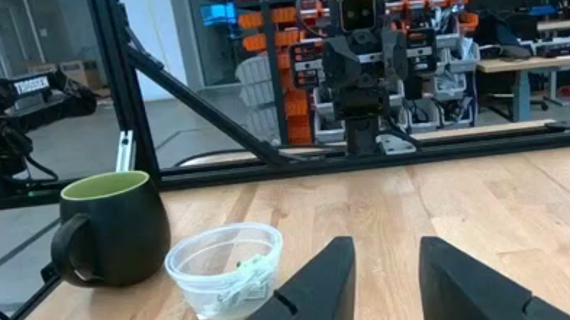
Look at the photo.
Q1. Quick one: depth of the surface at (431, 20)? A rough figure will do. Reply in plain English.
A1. Estimated at 218cm.

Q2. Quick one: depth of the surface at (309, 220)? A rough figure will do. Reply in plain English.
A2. Estimated at 60cm.

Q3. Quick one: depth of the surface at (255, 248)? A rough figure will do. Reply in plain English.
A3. Estimated at 48cm.

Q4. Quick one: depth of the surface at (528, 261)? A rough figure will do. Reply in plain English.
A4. Estimated at 42cm.

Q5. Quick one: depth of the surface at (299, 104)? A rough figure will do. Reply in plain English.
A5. Estimated at 268cm.

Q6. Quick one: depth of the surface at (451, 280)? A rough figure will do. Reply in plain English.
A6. Estimated at 8cm.

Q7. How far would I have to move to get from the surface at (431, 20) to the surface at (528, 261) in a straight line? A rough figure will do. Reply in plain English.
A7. That's roughly 198cm.

